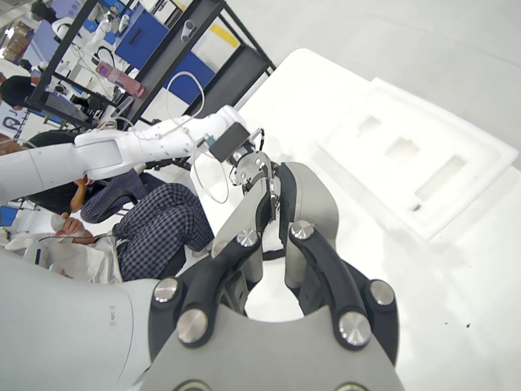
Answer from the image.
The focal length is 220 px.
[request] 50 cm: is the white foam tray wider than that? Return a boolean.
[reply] false
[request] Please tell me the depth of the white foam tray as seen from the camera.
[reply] around 39.0 cm
